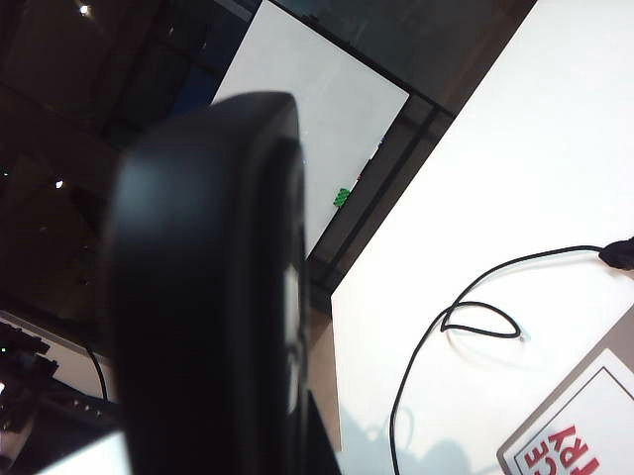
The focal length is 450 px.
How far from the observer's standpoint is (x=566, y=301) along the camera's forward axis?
32.7 centimetres

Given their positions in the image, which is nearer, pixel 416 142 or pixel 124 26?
pixel 416 142

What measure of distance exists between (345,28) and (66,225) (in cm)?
264.3

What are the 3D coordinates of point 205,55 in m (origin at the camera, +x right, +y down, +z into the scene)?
(-0.821, -1.263, 3.169)

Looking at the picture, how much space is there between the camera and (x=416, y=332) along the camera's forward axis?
1.632 ft

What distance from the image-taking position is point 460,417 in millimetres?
362

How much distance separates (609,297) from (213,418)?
320 millimetres

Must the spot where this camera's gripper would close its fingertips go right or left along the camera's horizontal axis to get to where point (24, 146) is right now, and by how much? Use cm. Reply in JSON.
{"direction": "left", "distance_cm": 143.9}

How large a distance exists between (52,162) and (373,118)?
61.87 inches

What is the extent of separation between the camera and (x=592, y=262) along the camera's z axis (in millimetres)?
322

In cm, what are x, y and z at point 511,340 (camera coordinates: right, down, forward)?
(14.8, 8.2, 35.5)

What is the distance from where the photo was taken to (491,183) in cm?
51.8

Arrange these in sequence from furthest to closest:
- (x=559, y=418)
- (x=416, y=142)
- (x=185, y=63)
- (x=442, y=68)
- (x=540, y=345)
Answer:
(x=185, y=63)
(x=442, y=68)
(x=416, y=142)
(x=540, y=345)
(x=559, y=418)

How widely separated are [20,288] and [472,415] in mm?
4072

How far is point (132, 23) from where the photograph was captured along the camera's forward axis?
122.46 inches

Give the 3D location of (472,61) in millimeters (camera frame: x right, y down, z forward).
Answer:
(955, -1116, 2896)

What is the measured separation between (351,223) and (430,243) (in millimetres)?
2303

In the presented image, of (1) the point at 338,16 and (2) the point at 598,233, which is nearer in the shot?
(2) the point at 598,233

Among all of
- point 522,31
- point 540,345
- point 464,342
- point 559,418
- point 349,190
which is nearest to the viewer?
point 559,418

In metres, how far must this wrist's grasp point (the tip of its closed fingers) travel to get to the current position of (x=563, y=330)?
0.283

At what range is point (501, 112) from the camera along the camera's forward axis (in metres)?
0.593

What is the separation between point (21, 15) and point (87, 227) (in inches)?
65.04

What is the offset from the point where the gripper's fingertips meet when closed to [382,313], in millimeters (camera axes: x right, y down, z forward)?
(90, 67, 509)

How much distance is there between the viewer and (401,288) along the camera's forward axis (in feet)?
1.945

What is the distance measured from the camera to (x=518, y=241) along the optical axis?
413 mm

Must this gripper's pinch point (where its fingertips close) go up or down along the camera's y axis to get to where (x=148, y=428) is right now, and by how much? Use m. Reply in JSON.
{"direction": "up", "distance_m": 0.018}
